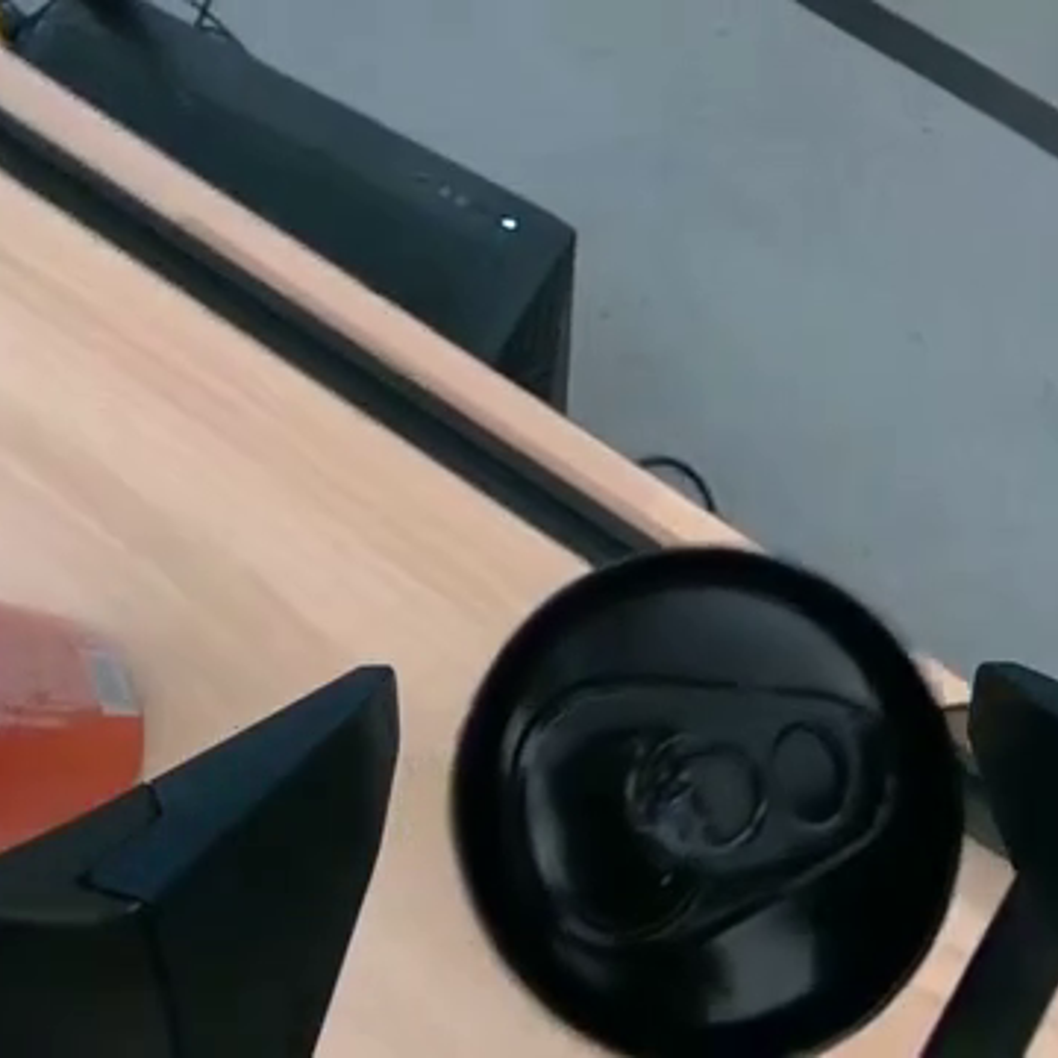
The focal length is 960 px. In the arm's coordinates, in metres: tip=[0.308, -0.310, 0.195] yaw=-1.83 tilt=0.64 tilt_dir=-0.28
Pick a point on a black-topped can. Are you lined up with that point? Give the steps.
Black-topped can: at (703, 792)
Spot straight below the gripper: (694, 700)
Offset right in the image ≈ 0.001 m
Offset up in the image ≈ -0.010 m
Image right, in the arm's axes = (cos(yaw), sin(yaw)) = (cos(-1.83), sin(-1.83)) = (-0.256, -0.967)
Image up, in the arm's axes = (-sin(yaw), cos(yaw)) = (0.967, -0.256)
Move = offset right × image right + offset up × image up = 0.001 × (-0.256, -0.967) + (-0.010) × (0.967, -0.256) = (-0.010, 0.002) m
New position = tip + move = (0.308, -0.310) + (-0.010, 0.002) = (0.298, -0.308) m
Length of the move = √((-0.010)² + 0.002²) = 0.010 m
Lined up (within 0.02 m)? 0.010 < 0.02, so yes
